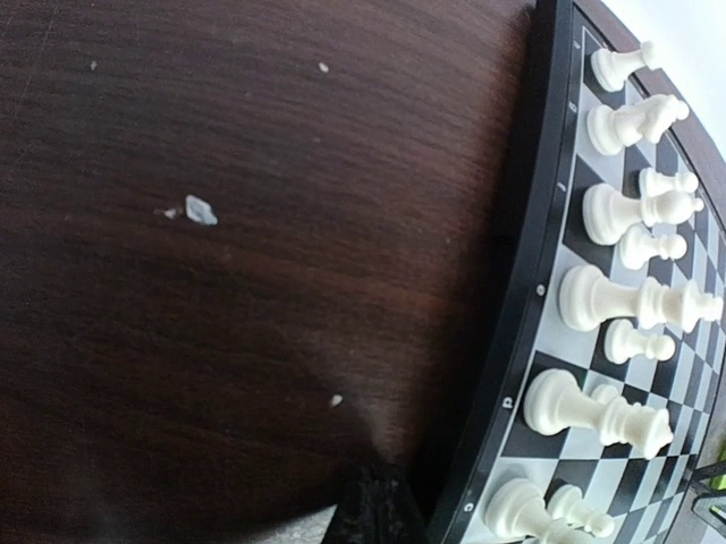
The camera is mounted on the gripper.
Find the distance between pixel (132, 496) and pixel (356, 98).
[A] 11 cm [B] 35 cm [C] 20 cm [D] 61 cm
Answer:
A
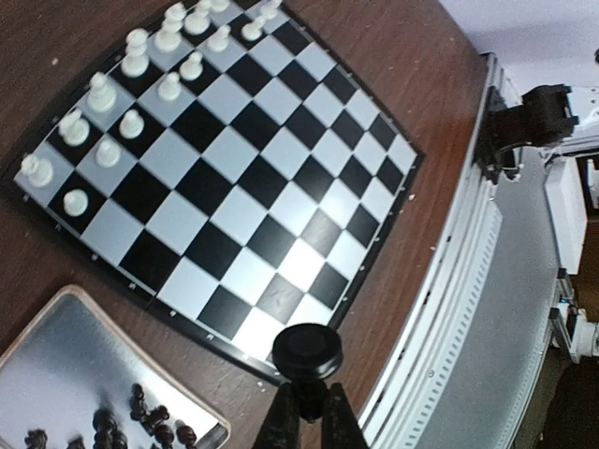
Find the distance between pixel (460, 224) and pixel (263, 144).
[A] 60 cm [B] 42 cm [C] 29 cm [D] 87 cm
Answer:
C
